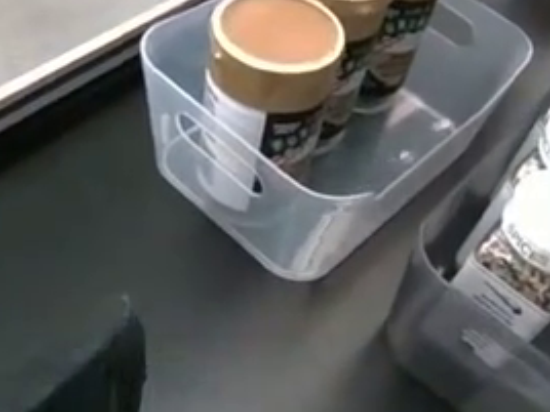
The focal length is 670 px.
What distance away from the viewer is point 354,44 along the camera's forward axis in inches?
13.20

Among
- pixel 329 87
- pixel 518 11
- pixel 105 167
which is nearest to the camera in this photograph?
pixel 329 87

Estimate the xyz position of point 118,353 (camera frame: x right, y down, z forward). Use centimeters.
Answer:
(-2.1, 2.0, 9.0)

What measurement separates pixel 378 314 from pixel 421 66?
0.181 meters

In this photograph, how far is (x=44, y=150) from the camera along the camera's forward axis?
38.3cm

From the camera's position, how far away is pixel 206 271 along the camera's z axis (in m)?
0.350

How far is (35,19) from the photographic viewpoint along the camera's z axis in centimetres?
165.3

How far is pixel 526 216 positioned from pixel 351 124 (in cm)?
19.7

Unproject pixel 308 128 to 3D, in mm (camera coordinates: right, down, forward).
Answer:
(16, -37, 313)

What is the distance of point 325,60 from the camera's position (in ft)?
0.928

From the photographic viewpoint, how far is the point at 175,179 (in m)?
0.375

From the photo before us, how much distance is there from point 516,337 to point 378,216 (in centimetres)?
11.1

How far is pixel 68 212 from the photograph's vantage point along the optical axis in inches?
14.18

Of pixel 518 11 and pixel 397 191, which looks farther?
pixel 518 11

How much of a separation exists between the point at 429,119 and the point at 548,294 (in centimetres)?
21.4

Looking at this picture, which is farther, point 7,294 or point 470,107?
point 470,107

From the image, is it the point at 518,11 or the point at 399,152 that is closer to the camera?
the point at 399,152

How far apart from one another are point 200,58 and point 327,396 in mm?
191

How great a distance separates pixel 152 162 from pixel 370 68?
14.1 centimetres

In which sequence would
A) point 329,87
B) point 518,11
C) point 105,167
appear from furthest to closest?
point 518,11 > point 105,167 > point 329,87

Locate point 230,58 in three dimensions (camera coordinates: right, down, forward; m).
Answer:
(-0.018, -0.062, 0.279)

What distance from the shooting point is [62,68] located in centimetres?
39.9

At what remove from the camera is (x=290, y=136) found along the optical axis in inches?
12.20
